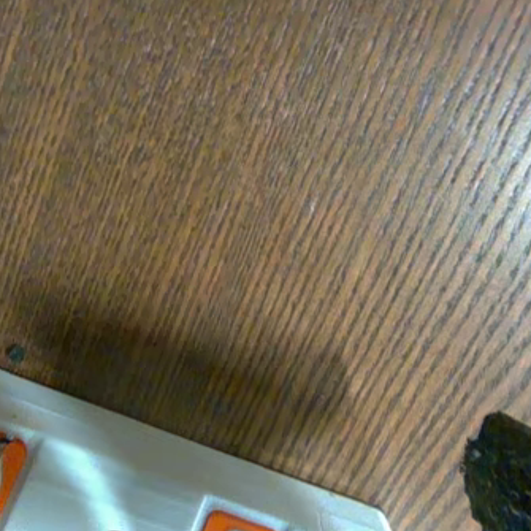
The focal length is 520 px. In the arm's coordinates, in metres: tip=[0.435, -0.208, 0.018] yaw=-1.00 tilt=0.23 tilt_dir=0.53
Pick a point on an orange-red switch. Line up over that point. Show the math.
Orange-red switch: pixel (10, 473)
Spot straight below the gripper: (231, 372)
Error right in the image: about -0.043 m
Error up in the image: about -0.010 m
Image right, in the arm's axes = (cos(yaw), sin(yaw)) = (cos(-1.00), sin(-1.00)) = (0.540, -0.841)
Image up, in the arm's axes = (-sin(yaw), cos(yaw)) = (0.841, 0.540)
Move = error right * image right + error up * image up = -0.043 * (0.540, -0.841) + (-0.010) * (0.841, 0.540) = (-0.032, 0.031) m
Target = tip + move = (0.435, -0.208) + (-0.032, 0.031) = (0.403, -0.177) m
Distance to move = sqrt((-0.032)^2 + 0.031^2) = 0.045 m
Lined up before the move (within 0.02 m)? 0.045 >= 0.02, so no
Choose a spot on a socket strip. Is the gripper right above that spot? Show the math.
Socket strip: pixel (111, 454)
Spot straight below the gripper: (231, 372)
Error right in the image: about -0.025 m
Error up in the image: about -0.009 m
Image right, in the arm's axes = (cos(yaw), sin(yaw)) = (cos(-1.00), sin(-1.00)) = (0.540, -0.841)
Image up, in the arm's axes = (-sin(yaw), cos(yaw)) = (0.841, 0.540)
Move = error right * image right + error up * image up = -0.025 * (0.540, -0.841) + (-0.009) * (0.841, 0.540) = (-0.021, 0.016) m
Target = tip + move = (0.435, -0.208) + (-0.021, 0.016) = (0.414, -0.192) m
Distance to move = sqrt((-0.021)^2 + 0.016^2) = 0.026 m
Lined up (within 0.02 m)? 0.026 >= 0.02, so no
